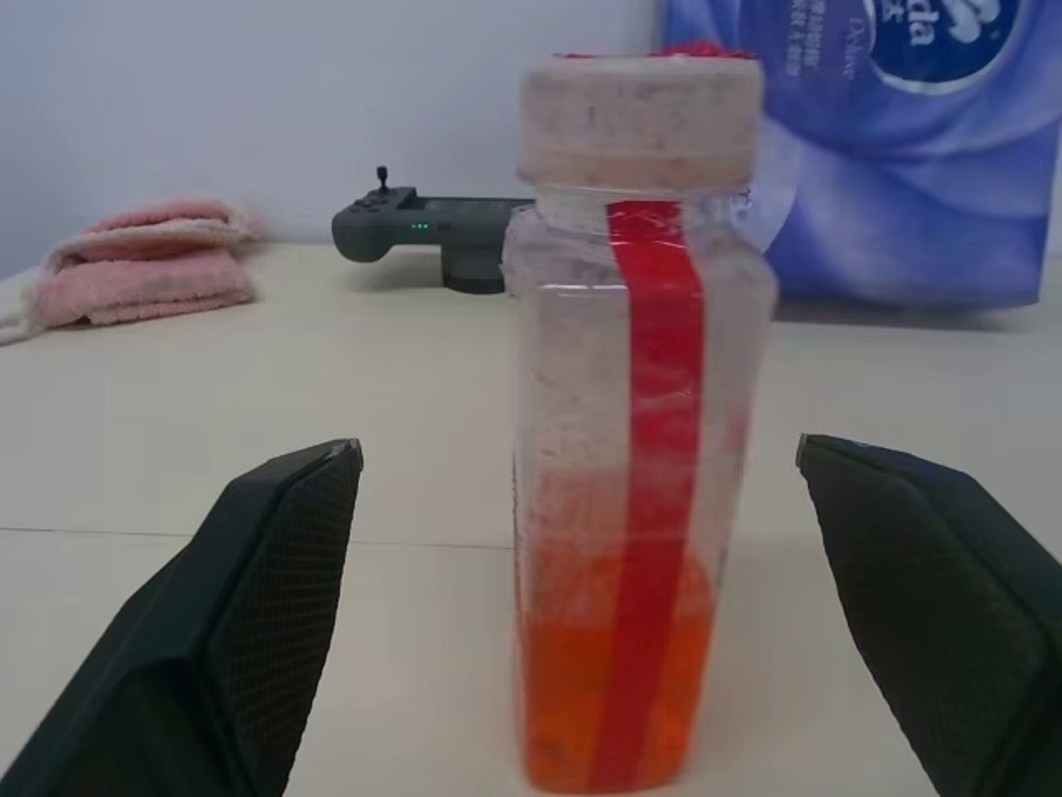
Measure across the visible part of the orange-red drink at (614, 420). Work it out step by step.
Actual span ≈ 4.1 cm
Opposite edges: (519, 423), (751, 416)
Span in pixels = √((751 - 519)² + (423 - 416)²) = 232 px
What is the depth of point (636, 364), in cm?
10.4
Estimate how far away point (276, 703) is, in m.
0.067
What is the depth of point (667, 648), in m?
0.130
